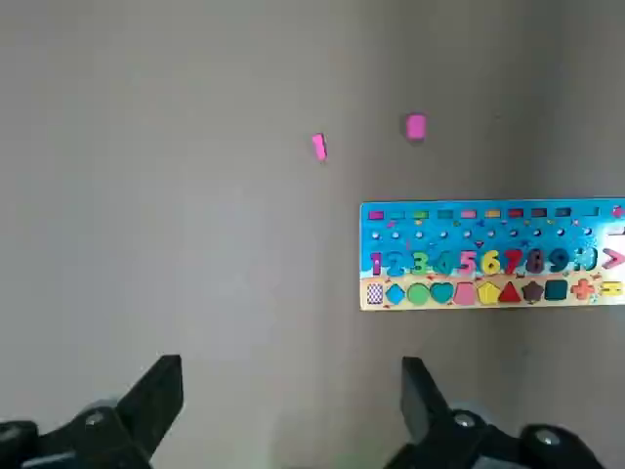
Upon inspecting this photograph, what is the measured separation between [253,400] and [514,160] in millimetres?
595

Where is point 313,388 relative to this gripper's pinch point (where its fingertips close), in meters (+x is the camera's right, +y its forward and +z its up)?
(0.008, 0.510, -0.211)

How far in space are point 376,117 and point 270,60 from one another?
183 millimetres

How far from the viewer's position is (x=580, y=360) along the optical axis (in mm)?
658

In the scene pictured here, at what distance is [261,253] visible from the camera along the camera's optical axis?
622mm

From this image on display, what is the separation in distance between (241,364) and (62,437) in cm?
58.8

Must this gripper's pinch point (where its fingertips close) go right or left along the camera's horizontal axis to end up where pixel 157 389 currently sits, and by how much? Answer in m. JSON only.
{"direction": "left", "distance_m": 0.041}

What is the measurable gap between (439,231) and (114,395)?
0.632 meters

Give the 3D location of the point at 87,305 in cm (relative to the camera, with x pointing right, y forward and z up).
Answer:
(-38.5, 63.8, -11.1)

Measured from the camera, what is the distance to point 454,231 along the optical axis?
0.613 metres

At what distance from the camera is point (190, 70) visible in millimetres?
571

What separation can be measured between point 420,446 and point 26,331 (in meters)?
0.777

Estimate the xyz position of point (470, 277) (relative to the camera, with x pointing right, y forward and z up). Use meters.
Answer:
(0.259, 0.626, -0.063)

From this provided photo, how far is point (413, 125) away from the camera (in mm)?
575

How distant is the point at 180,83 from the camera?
1.885 ft

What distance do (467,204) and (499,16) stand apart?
0.282 metres

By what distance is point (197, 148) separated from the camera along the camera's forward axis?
59.2cm

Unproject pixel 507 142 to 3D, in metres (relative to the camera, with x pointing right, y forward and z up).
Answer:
(0.303, 0.591, 0.154)

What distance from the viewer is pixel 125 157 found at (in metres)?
0.594

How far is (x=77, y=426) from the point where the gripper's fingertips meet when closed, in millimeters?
80

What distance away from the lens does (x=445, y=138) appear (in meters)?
0.590

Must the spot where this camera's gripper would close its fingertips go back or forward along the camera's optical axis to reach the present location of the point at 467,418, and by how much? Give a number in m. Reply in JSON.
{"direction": "back", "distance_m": 0.062}

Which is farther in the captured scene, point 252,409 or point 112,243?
point 252,409

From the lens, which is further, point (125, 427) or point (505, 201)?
point (505, 201)
